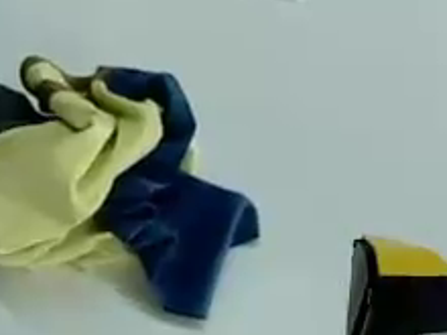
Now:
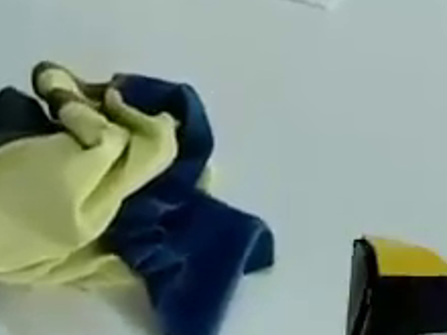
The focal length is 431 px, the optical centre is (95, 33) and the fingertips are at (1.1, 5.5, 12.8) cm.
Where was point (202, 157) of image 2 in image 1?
[185, 139]
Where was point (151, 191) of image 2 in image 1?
[140, 171]
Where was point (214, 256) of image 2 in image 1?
[201, 231]
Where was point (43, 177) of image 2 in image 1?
[38, 162]
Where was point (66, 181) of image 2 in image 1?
[60, 163]
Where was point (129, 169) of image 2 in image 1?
[117, 151]
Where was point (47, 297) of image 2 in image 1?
[45, 277]
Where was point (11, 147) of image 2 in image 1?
[5, 135]
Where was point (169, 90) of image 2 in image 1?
[151, 79]
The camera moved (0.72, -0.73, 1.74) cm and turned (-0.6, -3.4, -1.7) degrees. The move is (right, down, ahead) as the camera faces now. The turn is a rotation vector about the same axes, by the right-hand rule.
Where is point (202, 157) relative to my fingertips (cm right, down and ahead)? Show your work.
In image 1: (185, 139)
Lens distortion: too large to triangulate
Estimated depth ≈ 23.6 cm
Right of the camera ≈ 6.1 cm
Down from the camera ≈ 7.1 cm
From the fingertips = (right, down, depth) - fingertips = (6.1, 7.1, 23.6) - (1.1, 5.5, 12.8) = (5.0, 1.6, 10.8) cm
Is that point where the fingertips would close? no
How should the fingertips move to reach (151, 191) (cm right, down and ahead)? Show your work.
In image 1: (140, 171)
Lens distortion: too large to triangulate
Estimated depth ≈ 22.0 cm
Right of the camera ≈ 3.0 cm
Down from the camera ≈ 8.5 cm
From the fingertips = (right, down, depth) - fingertips = (3.0, 8.5, 22.0) - (1.1, 5.5, 12.8) = (1.9, 3.0, 9.2) cm
Is that point where the fingertips would close? no
